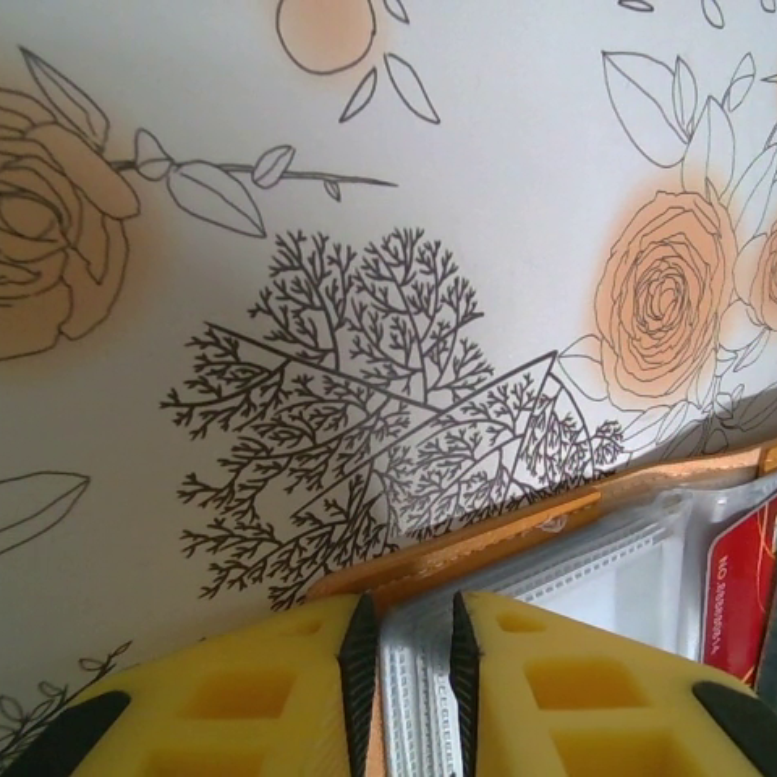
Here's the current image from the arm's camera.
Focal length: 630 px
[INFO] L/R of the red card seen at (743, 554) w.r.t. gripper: right
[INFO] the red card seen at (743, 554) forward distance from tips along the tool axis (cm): 3
